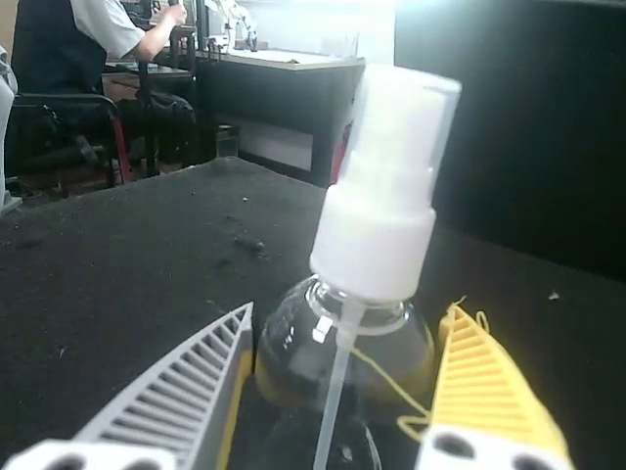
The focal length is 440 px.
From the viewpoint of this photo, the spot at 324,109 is 1955 mm away.
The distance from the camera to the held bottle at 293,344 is 103 mm.
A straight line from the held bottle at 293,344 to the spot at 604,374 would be 209 mm long.
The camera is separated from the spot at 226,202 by 390 mm.
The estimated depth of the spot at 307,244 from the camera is 337 mm.
